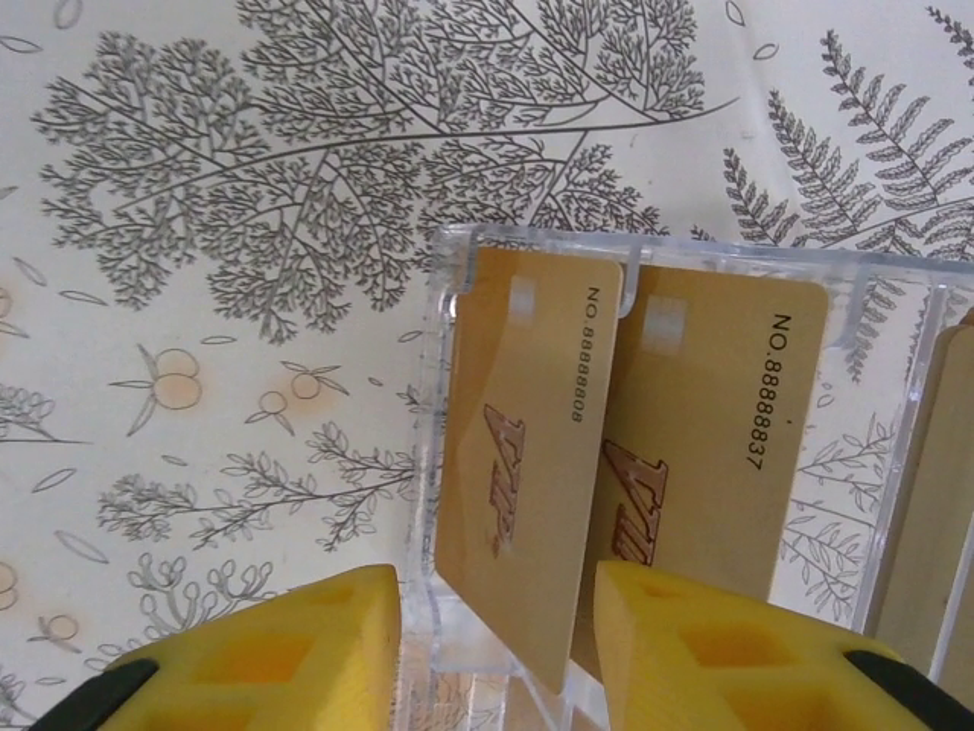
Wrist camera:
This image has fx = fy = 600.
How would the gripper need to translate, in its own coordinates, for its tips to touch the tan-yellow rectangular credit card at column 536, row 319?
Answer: 0.8 centimeters to the right, 3.1 centimeters up, 4.0 centimeters forward
